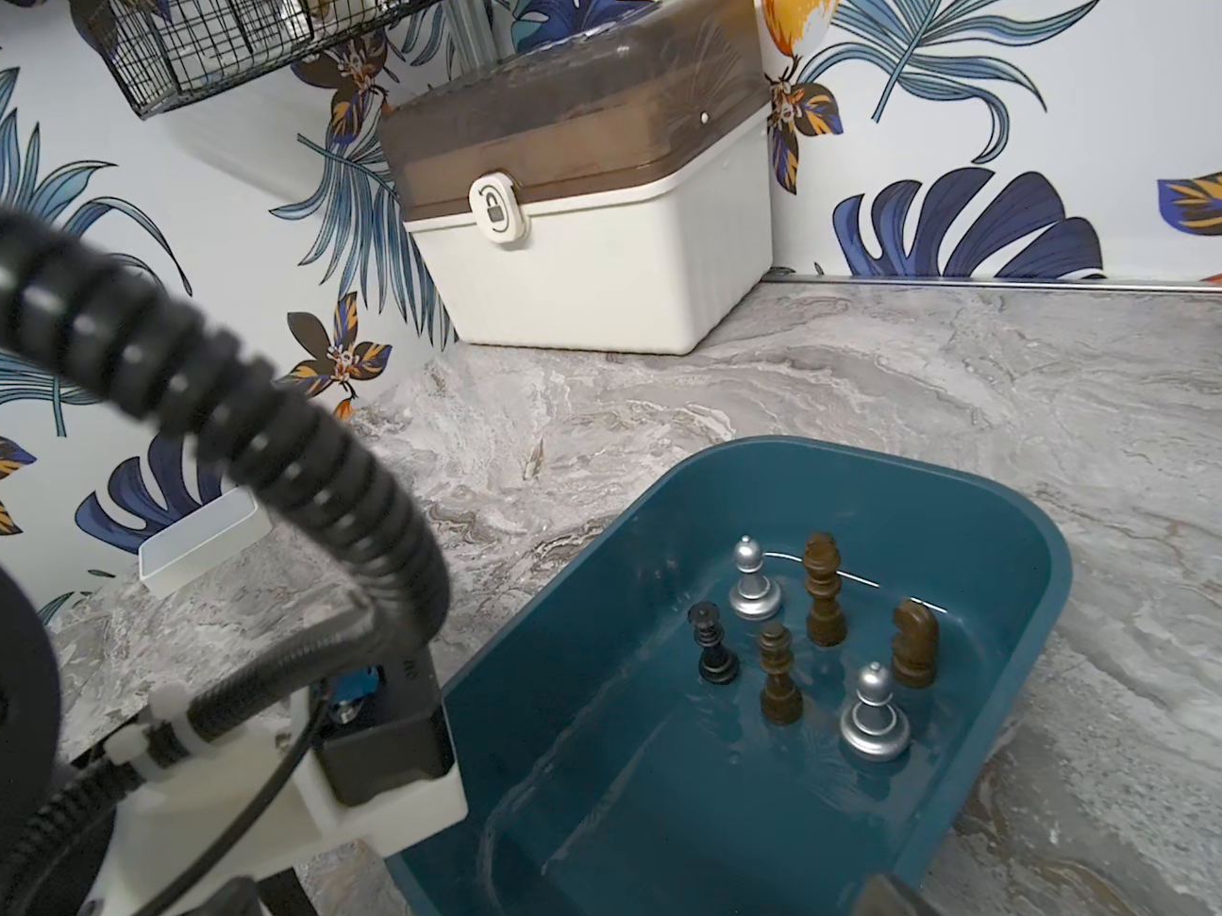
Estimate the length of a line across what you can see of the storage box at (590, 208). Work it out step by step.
True size ≈ 32.6 cm
Opposite edges: (431, 273), (764, 139)
Apparent size = √((764 - 431)² + (273 - 139)²) = 359 px
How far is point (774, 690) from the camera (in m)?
0.26
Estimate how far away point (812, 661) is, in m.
0.29
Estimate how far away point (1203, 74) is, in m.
0.37
